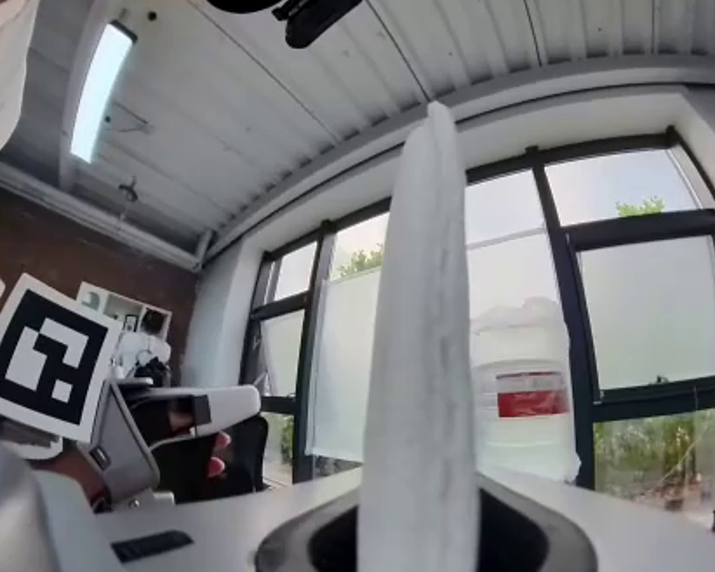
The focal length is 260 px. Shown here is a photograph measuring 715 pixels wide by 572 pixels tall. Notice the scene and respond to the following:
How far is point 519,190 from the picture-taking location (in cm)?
138.0

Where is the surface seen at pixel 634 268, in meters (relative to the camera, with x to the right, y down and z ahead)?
(1.274, -0.151, 0.814)

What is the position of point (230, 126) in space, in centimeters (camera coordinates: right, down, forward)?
(-101.6, -123.1, 193.5)

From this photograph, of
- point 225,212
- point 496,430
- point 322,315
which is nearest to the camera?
point 496,430

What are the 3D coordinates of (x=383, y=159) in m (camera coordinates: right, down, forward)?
(0.147, -0.877, 1.777)

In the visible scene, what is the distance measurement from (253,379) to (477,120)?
8.898 ft

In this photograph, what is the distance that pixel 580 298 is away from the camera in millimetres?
883

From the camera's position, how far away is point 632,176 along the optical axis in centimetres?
96.9

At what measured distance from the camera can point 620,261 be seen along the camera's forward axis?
0.868m

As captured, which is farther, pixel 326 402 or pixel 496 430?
pixel 326 402

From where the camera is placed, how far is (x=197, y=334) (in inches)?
110.46

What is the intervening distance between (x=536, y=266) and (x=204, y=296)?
10.785 feet

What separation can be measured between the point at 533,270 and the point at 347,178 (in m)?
1.444

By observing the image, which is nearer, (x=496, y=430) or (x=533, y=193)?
(x=496, y=430)

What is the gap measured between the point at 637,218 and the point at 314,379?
220.9cm

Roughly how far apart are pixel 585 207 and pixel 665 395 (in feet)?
3.502

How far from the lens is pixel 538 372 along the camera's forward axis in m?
0.450

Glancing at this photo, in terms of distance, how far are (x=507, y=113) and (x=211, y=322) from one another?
9.808ft

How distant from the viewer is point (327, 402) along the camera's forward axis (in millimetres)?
1727

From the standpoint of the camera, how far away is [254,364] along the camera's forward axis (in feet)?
8.130

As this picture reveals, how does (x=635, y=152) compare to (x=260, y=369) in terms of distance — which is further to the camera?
(x=260, y=369)

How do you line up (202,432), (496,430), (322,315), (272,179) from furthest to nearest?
1. (272,179)
2. (322,315)
3. (496,430)
4. (202,432)

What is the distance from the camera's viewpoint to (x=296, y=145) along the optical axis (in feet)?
6.856
